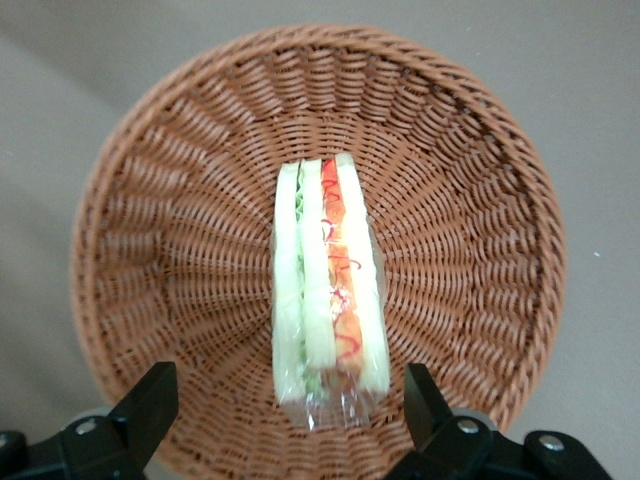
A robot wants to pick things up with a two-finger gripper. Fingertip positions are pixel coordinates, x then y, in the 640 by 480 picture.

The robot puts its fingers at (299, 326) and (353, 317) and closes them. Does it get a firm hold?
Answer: No

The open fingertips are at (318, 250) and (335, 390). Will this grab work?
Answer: No

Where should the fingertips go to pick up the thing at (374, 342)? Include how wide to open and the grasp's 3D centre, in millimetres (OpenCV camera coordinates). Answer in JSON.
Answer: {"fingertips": [[252, 315], [401, 313]], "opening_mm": 73, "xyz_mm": [2, 34, 191]}

